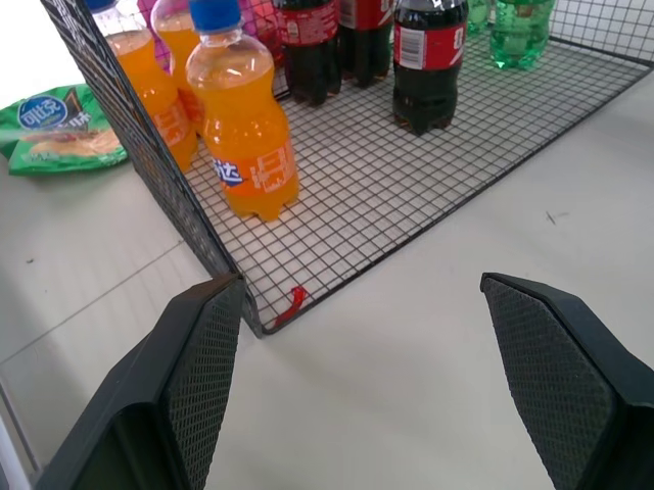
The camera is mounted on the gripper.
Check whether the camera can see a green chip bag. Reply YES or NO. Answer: YES.
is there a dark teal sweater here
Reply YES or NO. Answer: NO.
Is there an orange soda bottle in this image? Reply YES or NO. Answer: YES.
